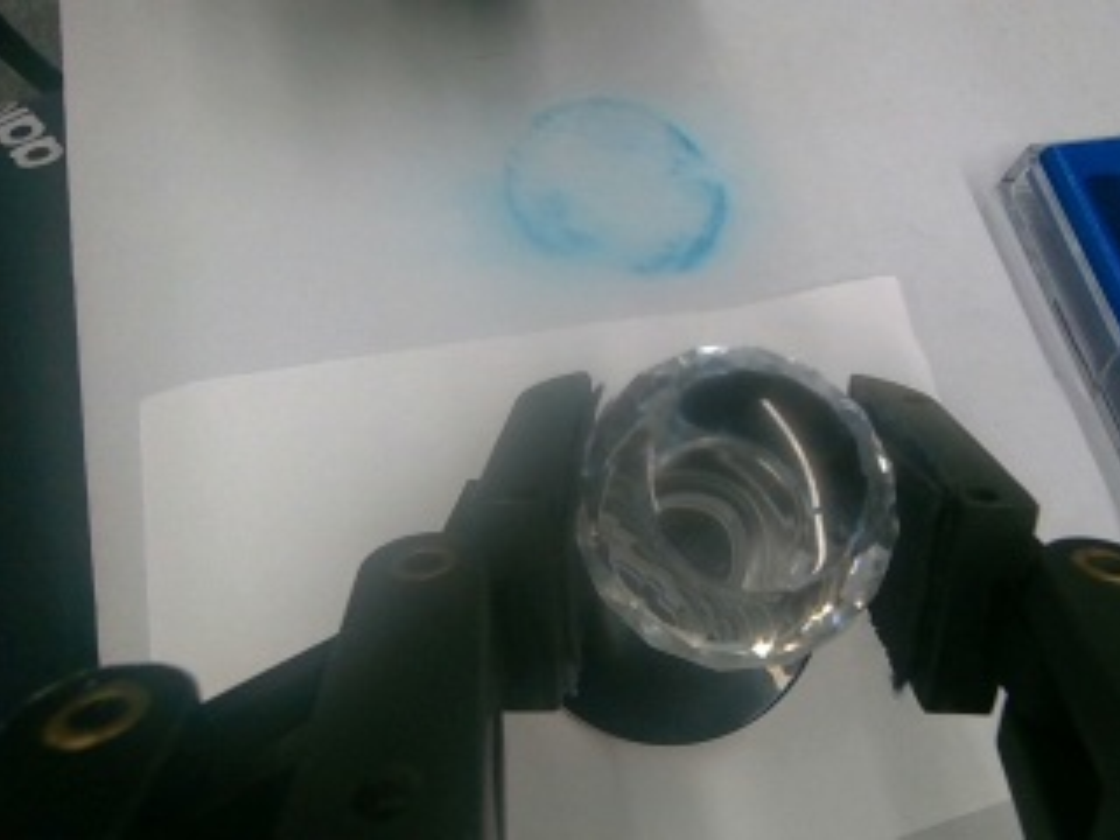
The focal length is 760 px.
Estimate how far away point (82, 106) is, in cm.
15.3
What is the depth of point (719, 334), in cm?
15.7
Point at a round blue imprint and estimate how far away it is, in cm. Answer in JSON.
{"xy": [614, 190], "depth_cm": 16.6}
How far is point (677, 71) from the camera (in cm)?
18.0
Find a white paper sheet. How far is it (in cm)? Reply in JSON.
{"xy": [309, 463], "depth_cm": 13.6}
